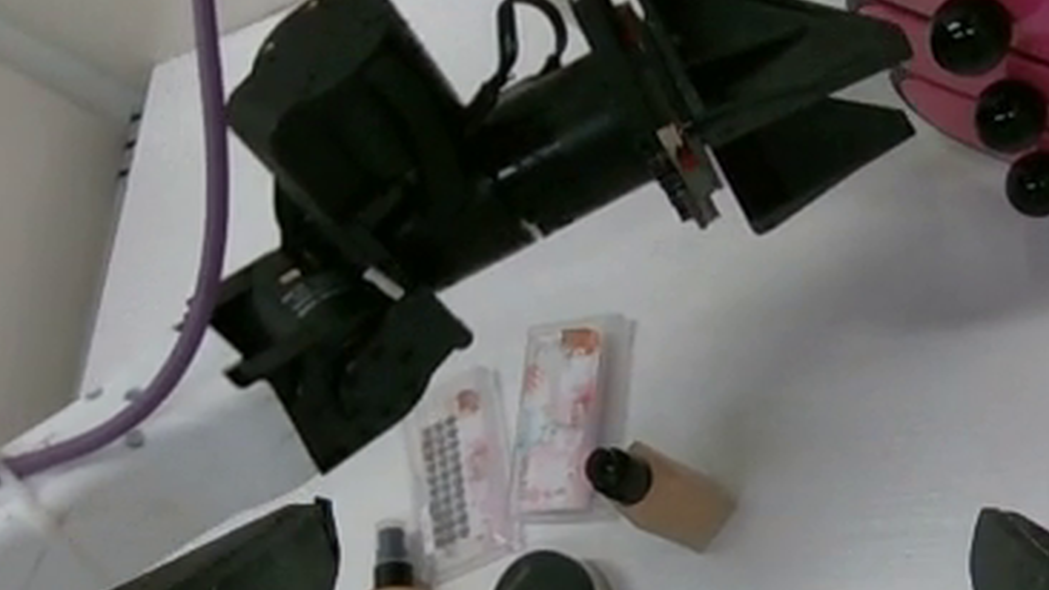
> To pick up the tan bottle seen at (669, 499), how wide is it across?
Looks like 3.3 centimeters.
> Tell me how far into the scene the tan bottle seen at (669, 499) sits, measured from the camera.
Looks like 52.8 centimeters.
